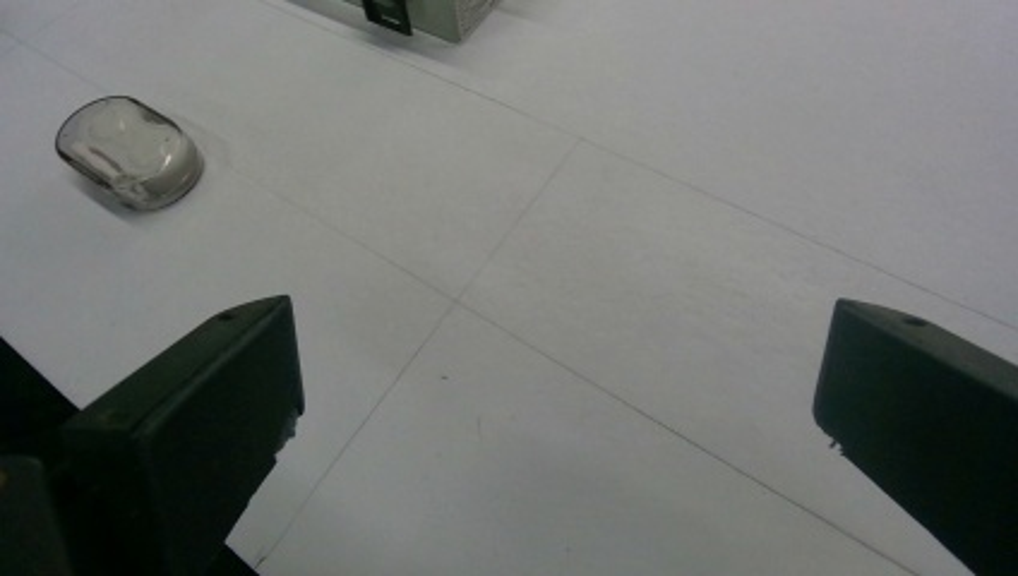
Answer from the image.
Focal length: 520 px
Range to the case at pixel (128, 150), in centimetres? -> 22.3 cm
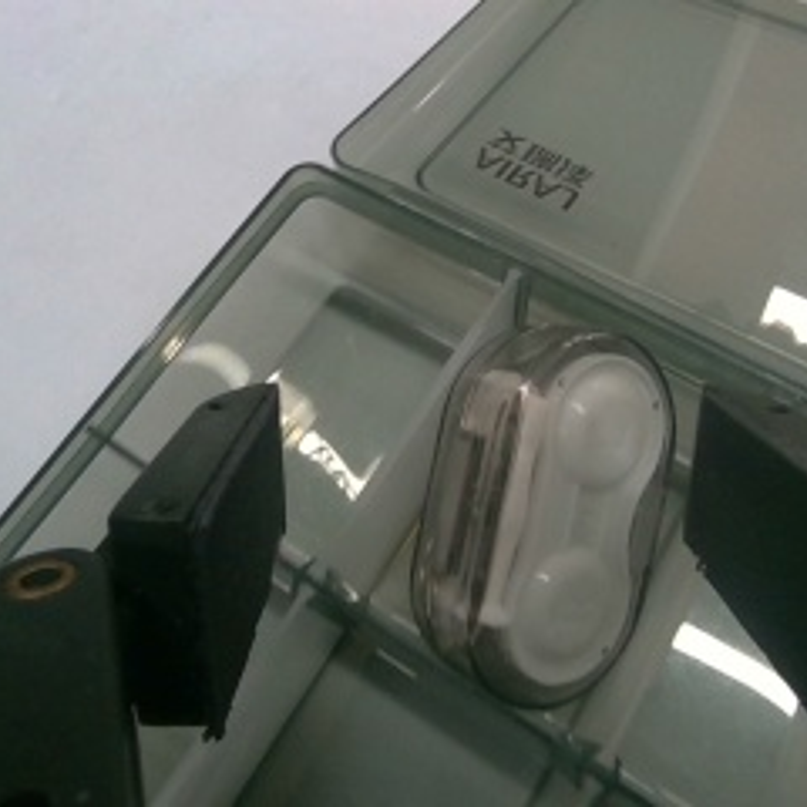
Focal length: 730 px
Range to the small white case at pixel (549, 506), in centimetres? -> 11.8 cm
